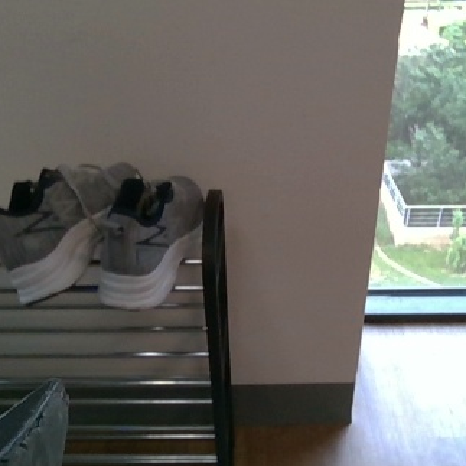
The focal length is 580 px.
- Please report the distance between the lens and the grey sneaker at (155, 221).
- 605 mm
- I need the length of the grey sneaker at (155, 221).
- 140 mm
